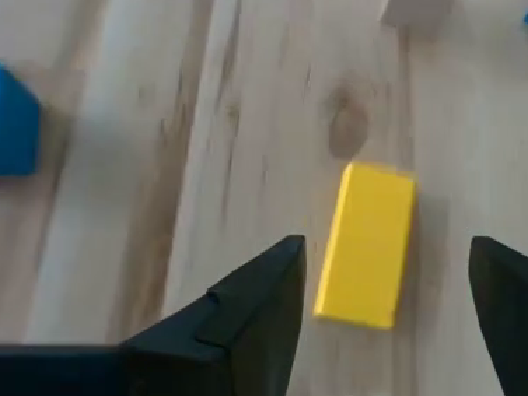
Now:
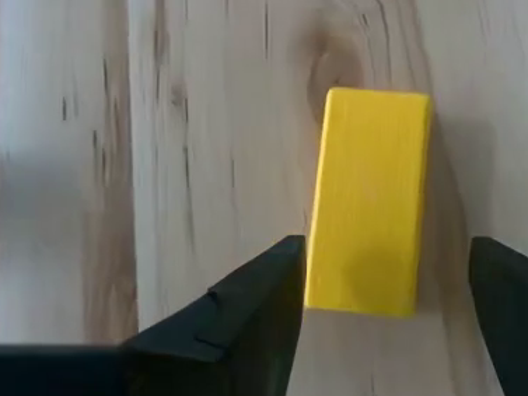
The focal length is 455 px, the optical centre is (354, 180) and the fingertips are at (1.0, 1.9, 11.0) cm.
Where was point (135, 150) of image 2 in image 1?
[192, 142]
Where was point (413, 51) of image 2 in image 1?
[404, 127]
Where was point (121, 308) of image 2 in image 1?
[157, 256]
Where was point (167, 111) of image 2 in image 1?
[223, 119]
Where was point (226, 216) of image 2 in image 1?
[253, 206]
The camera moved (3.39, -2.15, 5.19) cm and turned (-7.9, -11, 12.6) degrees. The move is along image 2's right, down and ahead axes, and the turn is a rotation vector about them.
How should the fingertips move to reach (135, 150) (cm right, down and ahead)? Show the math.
In image 1: (192, 142)
Lens distortion: small
Without the rotation = (192, 142) rotated by (7.9, 11, -12.6) degrees = (272, 108)
Disparity in x = 272 - 135 = 137 px
Pixels from centre = 272 - 354 = -82 px
Depth = (focal length * move right - pixels from centre * move ahead) / disparity = (455 * 3.39 - (-82) * 5.19) / 137 = (1542.45 - (-425.58)) / 137 = 1968.03 / 137 = 14.4 cm
Right of the camera = (x - centre x) * depth / focal length = (135 - 354) * 14.4 / 455 = -6.9 cm
Down from the camera = (y - centre y) * depth / focal length = (150 - 180) * 14.4 / 455 = -0.9 cm
Offset = (right, down, depth) - fingertips = (-6.9, -0.9, 14.4) - (1.0, 1.9, 11.0) = (-7.9, -2.8, 3.4) cm
Between the fingers? no
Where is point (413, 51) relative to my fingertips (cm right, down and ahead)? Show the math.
In image 1: (404, 127)
Lens distortion: small
Without the rotation = (404, 127) rotated by (7.9, 11, -12.6) degrees = (477, 38)
Disparity in x = 477 - 413 = 64 px
Pixels from centre = 477 - 354 = 123 px
Depth = (focal length * move right - pixels from centre * move ahead) / disparity = (455 * 3.39 - 123 * 5.19) / 64 = (1542.45 - 638.37) / 64 = 904.08 / 64 = 14.1 cm
Right of the camera = (x - centre x) * depth / focal length = (413 - 354) * 14.1 / 455 = 1.8 cm
Down from the camera = (y - centre y) * depth / focal length = (51 - 180) * 14.1 / 455 = -4.0 cm
Offset = (right, down, depth) - fingertips = (1.8, -4.0, 14.1) - (1.0, 1.9, 11.0) = (0.8, -5.9, 3.1) cm
Between the fingers? no
